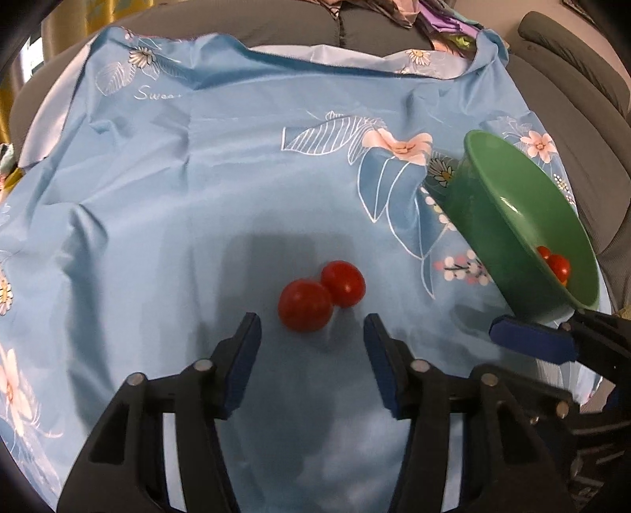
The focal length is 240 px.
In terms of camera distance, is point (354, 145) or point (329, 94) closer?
point (354, 145)

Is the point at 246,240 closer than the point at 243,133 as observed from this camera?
Yes

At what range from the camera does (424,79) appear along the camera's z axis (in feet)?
1.33

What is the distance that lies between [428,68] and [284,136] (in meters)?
0.48

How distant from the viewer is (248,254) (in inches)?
6.38

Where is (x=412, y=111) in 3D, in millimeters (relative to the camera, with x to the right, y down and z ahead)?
(152, -233, 310)

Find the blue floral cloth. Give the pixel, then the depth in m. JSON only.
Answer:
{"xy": [221, 220], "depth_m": 0.172}

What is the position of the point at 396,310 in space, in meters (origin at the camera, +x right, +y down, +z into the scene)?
(0.054, 0.035, 0.154)

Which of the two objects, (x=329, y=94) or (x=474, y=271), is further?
(x=329, y=94)

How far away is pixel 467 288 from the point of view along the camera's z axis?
0.14 meters

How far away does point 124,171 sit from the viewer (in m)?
0.15

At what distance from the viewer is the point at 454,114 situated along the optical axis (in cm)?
41.5

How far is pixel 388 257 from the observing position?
17.6 centimetres

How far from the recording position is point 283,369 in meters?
0.13

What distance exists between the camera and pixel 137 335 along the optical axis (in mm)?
118

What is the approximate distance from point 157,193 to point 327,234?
143mm

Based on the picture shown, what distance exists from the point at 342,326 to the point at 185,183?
0.16 m

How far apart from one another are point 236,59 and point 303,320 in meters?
0.44
